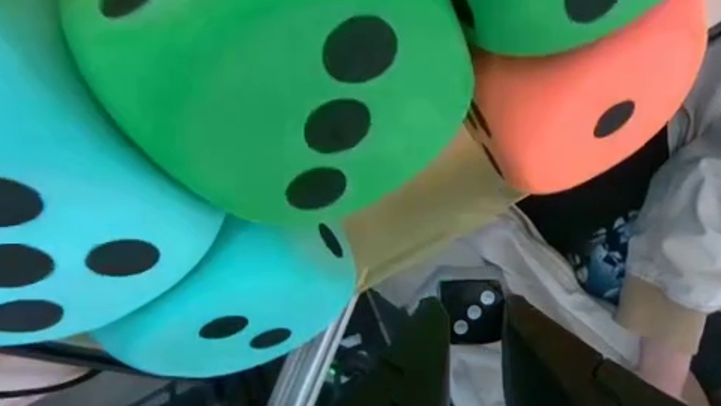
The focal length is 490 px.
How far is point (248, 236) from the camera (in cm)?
15.9
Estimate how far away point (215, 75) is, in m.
0.10
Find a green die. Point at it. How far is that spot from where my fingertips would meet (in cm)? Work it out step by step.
Where the fingertips would meet: at (477, 315), depth ≈ 11.0 cm
Green die: at (275, 65), depth ≈ 10.1 cm
Ahead = object depth − fingertip depth = 10.1 − 11.0 = -0.9 cm
Right of the fingertips ≈ -4.3 cm
Down from the fingertips ≈ -5.4 cm
Total distance = √(ahead² + right² + down²) = √((-0.9)² + (-4.3)² + (-5.4)²) = 7.0 cm
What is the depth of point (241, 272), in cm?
16.4
